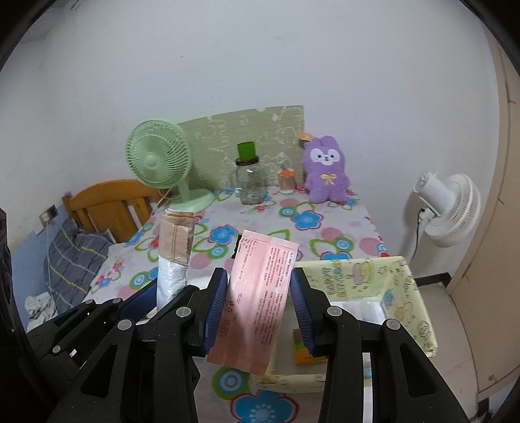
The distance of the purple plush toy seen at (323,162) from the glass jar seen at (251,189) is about 231 mm.
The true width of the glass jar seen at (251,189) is 83 mm.
